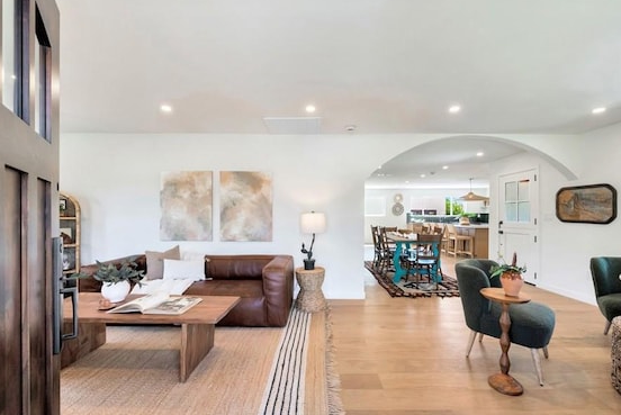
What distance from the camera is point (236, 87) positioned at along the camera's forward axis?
2785 millimetres

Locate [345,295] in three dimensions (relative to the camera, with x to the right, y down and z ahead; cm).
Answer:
(52, 129, 432)

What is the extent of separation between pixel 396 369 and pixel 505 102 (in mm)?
2865

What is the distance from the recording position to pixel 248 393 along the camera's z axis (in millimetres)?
2033

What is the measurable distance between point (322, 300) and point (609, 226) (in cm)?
386

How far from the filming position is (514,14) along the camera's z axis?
1793 mm

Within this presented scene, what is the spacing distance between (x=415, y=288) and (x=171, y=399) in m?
3.96

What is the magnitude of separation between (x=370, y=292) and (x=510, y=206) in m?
3.25

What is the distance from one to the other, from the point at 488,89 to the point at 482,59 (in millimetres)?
642

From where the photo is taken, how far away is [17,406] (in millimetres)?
759

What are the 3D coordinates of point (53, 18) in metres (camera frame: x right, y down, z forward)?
(-0.86, -0.63, 1.03)

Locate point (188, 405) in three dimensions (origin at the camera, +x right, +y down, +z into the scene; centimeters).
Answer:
(-79, 128, 191)

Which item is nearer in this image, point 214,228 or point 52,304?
point 52,304

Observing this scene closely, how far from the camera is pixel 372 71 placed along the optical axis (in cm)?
247

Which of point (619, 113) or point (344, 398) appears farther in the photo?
point (619, 113)

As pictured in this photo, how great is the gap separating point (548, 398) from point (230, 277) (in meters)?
3.31

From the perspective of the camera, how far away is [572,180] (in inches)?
171

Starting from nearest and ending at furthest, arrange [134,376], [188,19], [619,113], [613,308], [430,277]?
[188,19]
[134,376]
[613,308]
[619,113]
[430,277]

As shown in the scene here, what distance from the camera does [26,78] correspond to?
860 millimetres

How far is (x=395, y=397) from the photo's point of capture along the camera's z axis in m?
1.99

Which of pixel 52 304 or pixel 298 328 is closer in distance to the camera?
pixel 52 304

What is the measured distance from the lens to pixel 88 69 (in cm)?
249

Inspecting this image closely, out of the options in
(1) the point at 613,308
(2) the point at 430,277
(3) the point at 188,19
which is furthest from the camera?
(2) the point at 430,277
